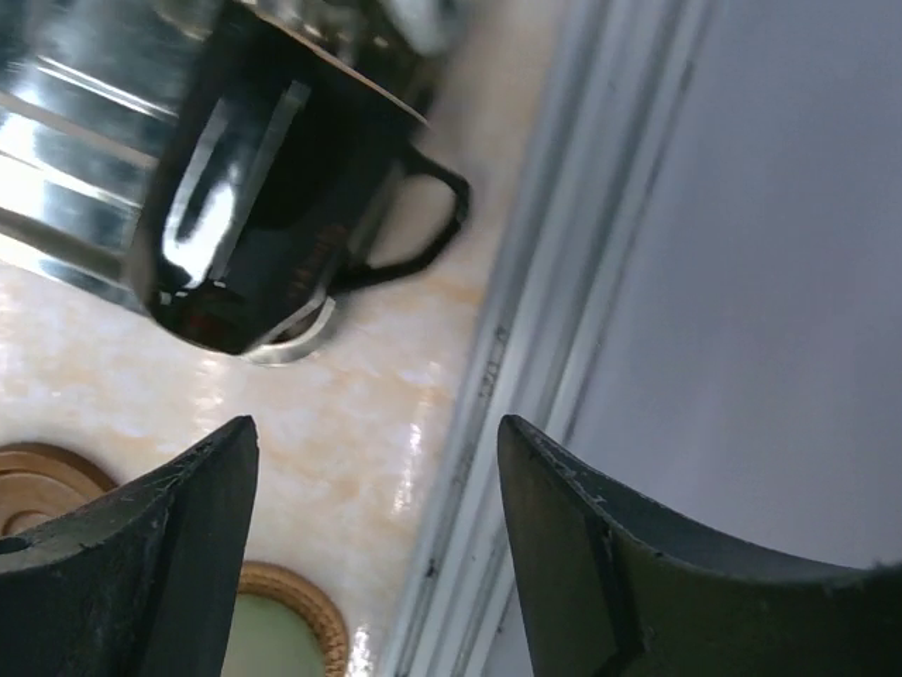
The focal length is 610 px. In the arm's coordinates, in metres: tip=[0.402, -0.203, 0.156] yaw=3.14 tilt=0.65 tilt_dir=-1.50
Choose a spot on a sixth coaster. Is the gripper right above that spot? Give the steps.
Sixth coaster: pixel (282, 610)
Going straight down, the gripper lands at: (399, 323)
Error right in the image ~ -0.059 m
Error up in the image ~ -0.149 m
Image right, in the arm's axes = (cos(yaw), sin(yaw)) = (cos(3.14), sin(3.14)) = (-1.000, 0.002)
Image up, in the arm's axes = (-sin(yaw), cos(yaw)) = (-0.002, -1.000)
Move = error right * image right + error up * image up = -0.059 * (-1.000, 0.002) + (-0.149) * (-0.002, -1.000) = (0.059, 0.149) m
Goal = tip + move = (0.402, -0.203) + (0.059, 0.149) = (0.461, -0.054) m
Length of the move = sqrt(0.059**2 + 0.149**2) = 0.160 m
Lined up (within 0.02 m)? 0.160 >= 0.02, so no
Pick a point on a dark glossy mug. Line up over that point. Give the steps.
Dark glossy mug: pixel (247, 212)
Going straight down, the gripper lands at: (399, 323)
Error right in the image ~ -0.049 m
Error up in the image ~ 0.051 m
Image right, in the arm's axes = (cos(yaw), sin(yaw)) = (cos(3.14), sin(3.14)) = (-1.000, 0.002)
Image up, in the arm's axes = (-sin(yaw), cos(yaw)) = (-0.002, -1.000)
Move = error right * image right + error up * image up = -0.049 * (-1.000, 0.002) + 0.051 * (-0.002, -1.000) = (0.049, -0.051) m
Goal = tip + move = (0.402, -0.203) + (0.049, -0.051) = (0.451, -0.254) m
Length of the move = sqrt(0.049**2 + (-0.051)**2) = 0.071 m
Lined up to begin with (within 0.02 m)? 0.071 >= 0.02, so no
